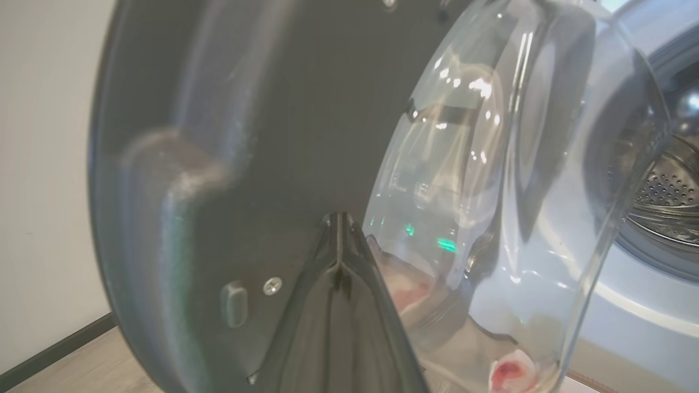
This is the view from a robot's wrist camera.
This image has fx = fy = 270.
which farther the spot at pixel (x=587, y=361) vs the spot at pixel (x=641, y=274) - The spot at pixel (x=587, y=361)
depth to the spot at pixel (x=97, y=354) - 24.4 inches
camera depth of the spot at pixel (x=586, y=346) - 17.9 inches
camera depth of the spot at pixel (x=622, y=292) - 15.5 inches
